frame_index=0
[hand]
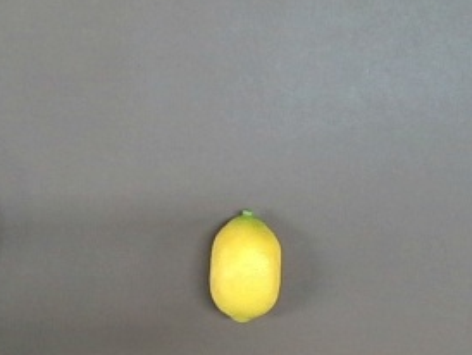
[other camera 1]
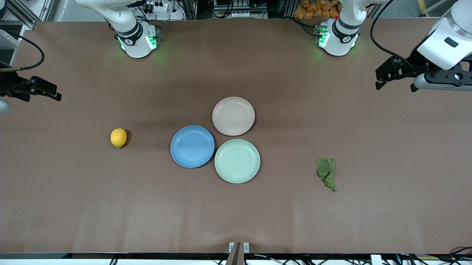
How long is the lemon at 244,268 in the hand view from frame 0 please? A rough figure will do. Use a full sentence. Lengthwise, the lemon at 244,268 in the hand view from frame 0 comes in at around 9 centimetres.
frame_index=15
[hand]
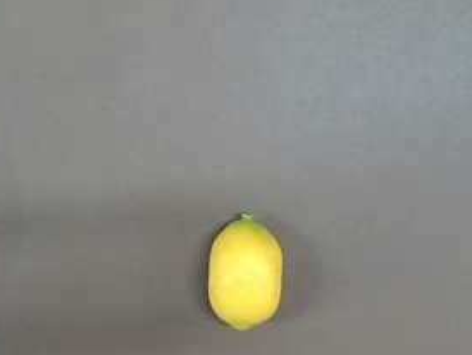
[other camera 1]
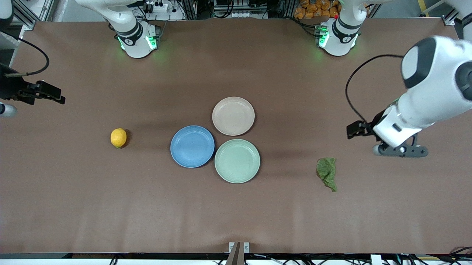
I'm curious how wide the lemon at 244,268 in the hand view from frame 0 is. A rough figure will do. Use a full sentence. Measured across, the lemon at 244,268 in the hand view from frame 0 comes to 6 centimetres.
